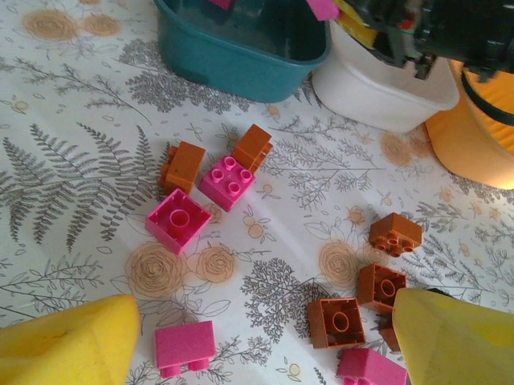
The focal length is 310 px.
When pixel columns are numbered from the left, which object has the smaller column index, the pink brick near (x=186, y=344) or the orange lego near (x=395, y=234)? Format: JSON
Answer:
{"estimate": "the pink brick"}
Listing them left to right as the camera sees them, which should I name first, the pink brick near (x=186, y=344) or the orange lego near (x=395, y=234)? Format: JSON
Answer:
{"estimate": "the pink brick"}
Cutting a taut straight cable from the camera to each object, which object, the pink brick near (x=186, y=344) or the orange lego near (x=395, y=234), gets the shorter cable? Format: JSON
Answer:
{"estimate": "the pink brick"}
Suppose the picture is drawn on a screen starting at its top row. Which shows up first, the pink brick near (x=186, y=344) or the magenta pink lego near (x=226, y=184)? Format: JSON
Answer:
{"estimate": "the magenta pink lego"}
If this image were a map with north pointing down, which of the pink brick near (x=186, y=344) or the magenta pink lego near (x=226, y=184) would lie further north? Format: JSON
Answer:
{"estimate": "the pink brick"}
